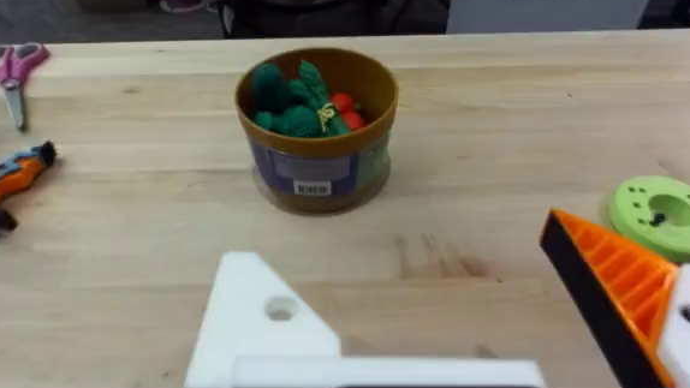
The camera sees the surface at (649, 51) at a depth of 603 mm.
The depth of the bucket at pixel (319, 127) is 376 mm.
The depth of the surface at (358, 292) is 354 mm.
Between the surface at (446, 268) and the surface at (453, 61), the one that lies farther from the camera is the surface at (453, 61).
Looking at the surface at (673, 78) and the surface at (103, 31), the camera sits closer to the surface at (673, 78).
